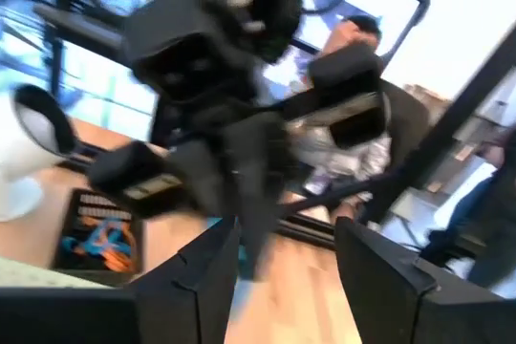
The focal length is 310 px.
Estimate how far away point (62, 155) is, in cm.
41.8
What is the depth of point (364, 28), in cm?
101.5
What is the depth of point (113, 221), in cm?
48.8
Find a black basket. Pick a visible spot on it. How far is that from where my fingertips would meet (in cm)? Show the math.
Where the fingertips would meet: at (284, 229), depth ≈ 11.0 cm
Black basket: at (88, 204), depth ≈ 50.0 cm
Ahead = object depth - fingertip depth = 50.0 - 11.0 = 39.0 cm
Right of the fingertips ≈ -28.3 cm
Down from the fingertips ≈ 3.0 cm
Straight-line distance = sqrt(ahead^2 + right^2 + down^2) = sqrt(39.0^2 + (-28.3)^2 + 3.0^2) = 48.3 cm
